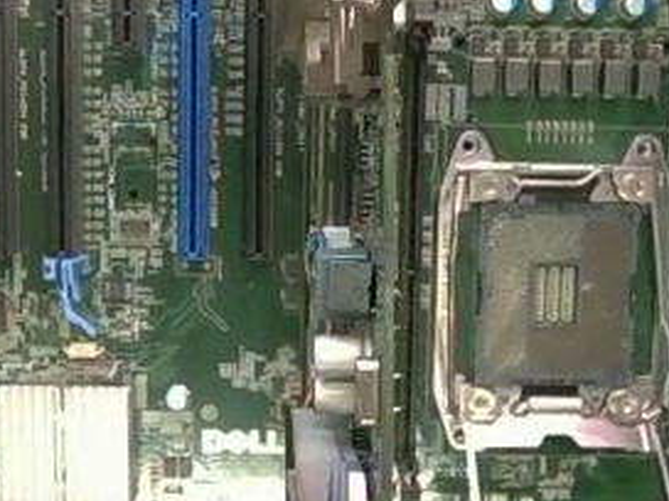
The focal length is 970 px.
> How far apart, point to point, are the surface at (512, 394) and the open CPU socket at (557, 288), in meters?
0.037 m
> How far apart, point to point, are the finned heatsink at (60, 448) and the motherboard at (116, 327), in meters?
0.043 m
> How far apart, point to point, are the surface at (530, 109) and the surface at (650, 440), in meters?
0.112 m
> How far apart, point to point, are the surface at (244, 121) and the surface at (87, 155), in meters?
0.051 m
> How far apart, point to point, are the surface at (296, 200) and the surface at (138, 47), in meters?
0.068 m
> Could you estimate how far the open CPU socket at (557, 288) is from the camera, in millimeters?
315 mm
